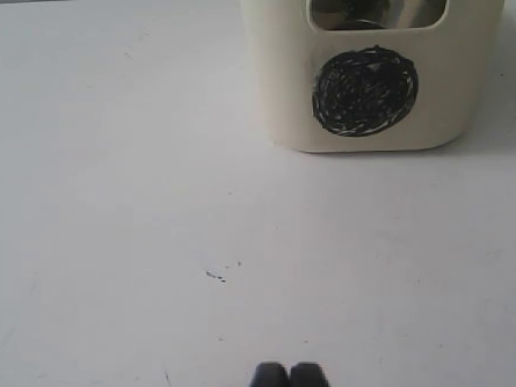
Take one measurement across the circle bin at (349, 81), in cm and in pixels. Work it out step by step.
True size: about 14.3 cm
Edges: (256, 75), (482, 75)
Apparent size = 482 - 256 = 226 px
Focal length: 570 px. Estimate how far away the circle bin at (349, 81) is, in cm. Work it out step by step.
Distance = focal length * true size / apparent size = 570 * 14.3 / 226 = 36.1 cm
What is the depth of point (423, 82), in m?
0.354
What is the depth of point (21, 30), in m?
0.589
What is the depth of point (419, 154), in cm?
40.2
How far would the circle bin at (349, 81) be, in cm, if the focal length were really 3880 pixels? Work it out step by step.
Distance = focal length * true size / apparent size = 3880 * 14.3 / 226 = 245.5 cm
